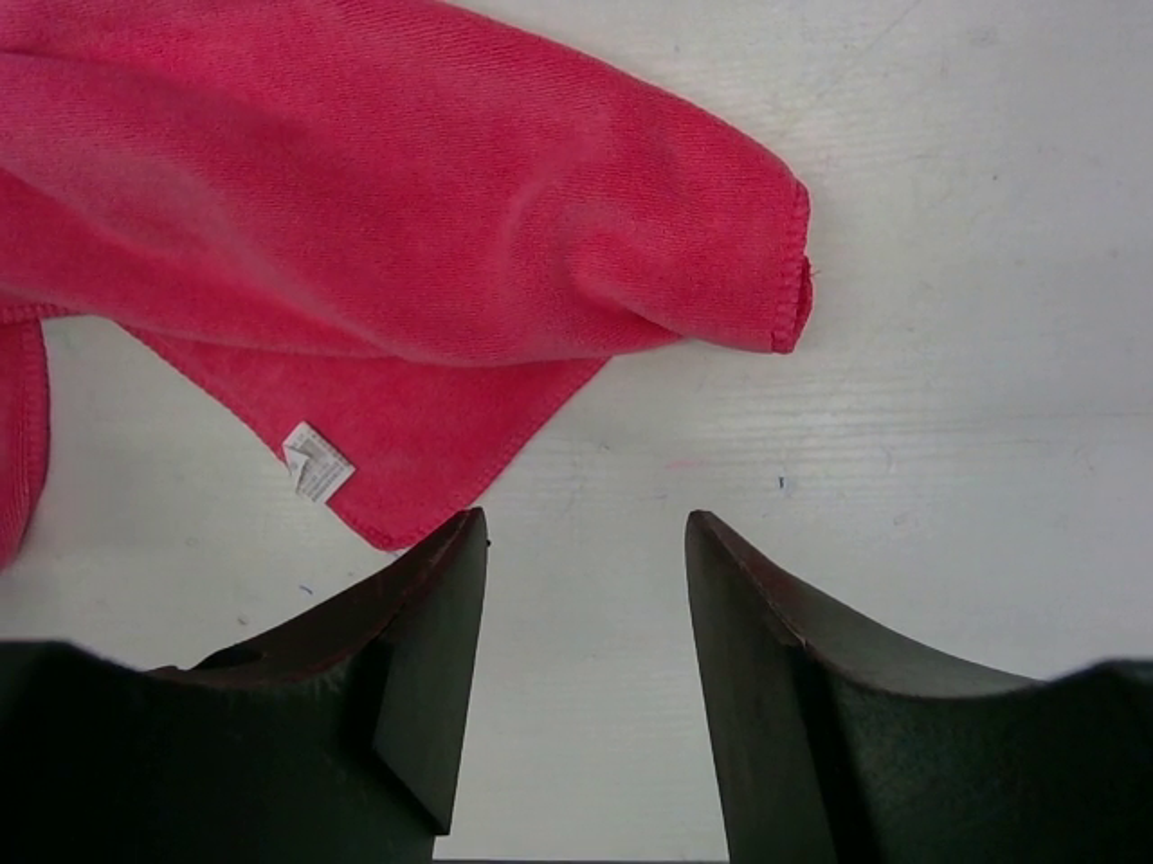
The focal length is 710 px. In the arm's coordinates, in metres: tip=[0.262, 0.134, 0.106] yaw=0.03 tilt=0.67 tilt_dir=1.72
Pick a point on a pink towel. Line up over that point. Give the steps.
Pink towel: at (390, 220)
Where the gripper would land: (613, 436)
Offset right in the picture ≈ -0.068 m
Offset up in the picture ≈ 0.070 m
Picture right, in the arm's axes = (cos(yaw), sin(yaw)) = (cos(0.03), sin(0.03)) = (1.000, 0.030)
Picture up, in the arm's axes = (-sin(yaw), cos(yaw)) = (-0.030, 1.000)
Move = offset right × picture right + offset up × picture up = -0.068 × (1.000, 0.030) + 0.070 × (-0.030, 1.000) = (-0.070, 0.068) m
Target = tip + move = (0.262, 0.134) + (-0.070, 0.068) = (0.192, 0.202) m
Distance to move = √((-0.070)² + 0.068²) = 0.098 m
Lined up before moving (within 0.02 m)? 0.098 ≥ 0.02, so no
